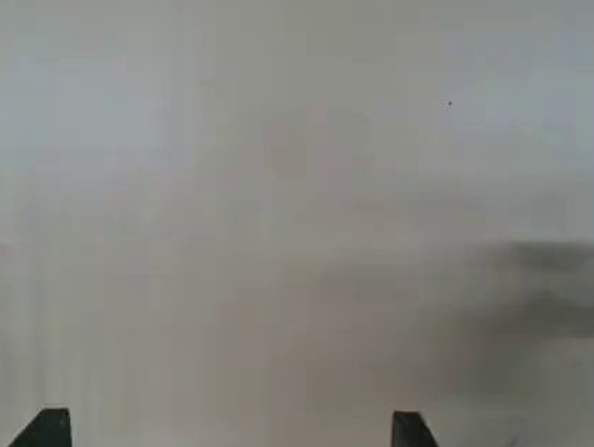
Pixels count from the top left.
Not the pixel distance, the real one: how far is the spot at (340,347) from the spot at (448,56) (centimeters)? About 33 cm.
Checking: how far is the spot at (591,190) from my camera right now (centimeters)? About 60 cm.
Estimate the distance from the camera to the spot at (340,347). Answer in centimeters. About 61 cm.
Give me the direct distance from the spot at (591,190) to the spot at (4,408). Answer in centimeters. About 70 cm.
